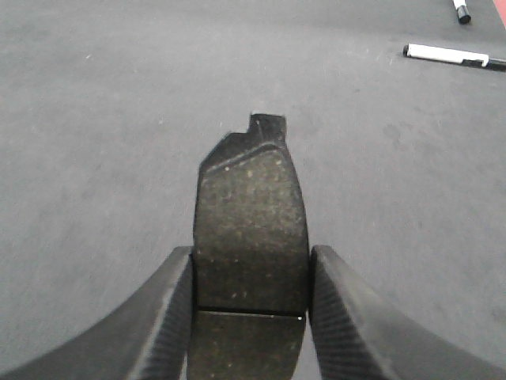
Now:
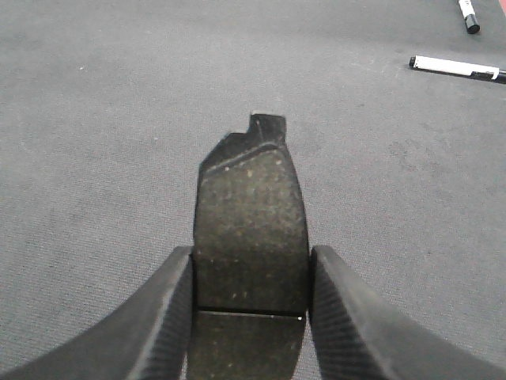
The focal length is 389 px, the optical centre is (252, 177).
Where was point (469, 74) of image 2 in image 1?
[460, 61]
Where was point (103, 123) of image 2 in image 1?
[109, 109]
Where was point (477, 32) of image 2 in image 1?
[469, 22]
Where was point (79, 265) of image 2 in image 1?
[91, 237]
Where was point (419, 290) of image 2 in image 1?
[411, 257]
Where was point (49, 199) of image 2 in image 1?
[60, 177]
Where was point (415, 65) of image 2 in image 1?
[408, 53]
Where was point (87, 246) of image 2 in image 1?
[98, 220]
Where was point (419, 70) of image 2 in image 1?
[412, 58]
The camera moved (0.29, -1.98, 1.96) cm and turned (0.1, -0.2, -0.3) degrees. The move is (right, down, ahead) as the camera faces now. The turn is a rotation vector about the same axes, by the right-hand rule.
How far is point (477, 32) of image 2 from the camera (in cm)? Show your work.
Match in image 1: (469, 22)
Lens distortion: small
With the camera's turn undone = (469, 22) rotated by (-0.1, 0.2, 0.3) degrees = (471, 24)
Parallax in y = 24 - 32 = -8 px, too small to triangulate
Depth by eye ≈ 58.8 cm
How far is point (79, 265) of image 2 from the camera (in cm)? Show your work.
Match in image 1: (91, 237)
Lens distortion: small
With the camera's turn undone = (91, 237) rotated by (-0.1, 0.2, 0.3) degrees = (92, 237)
Parallax in y = 237 - 265 = -28 px
Pixels from centre = 237 - 177 = 60 px
Depth = (focal length × move down - pixels from centre × move ahead) / parallax = (389 × (-1.98) - 60 × 1.96) / (-28) = (-770.22 - 117.6) / (-28) = -887.82 / (-28) = 31.7 cm
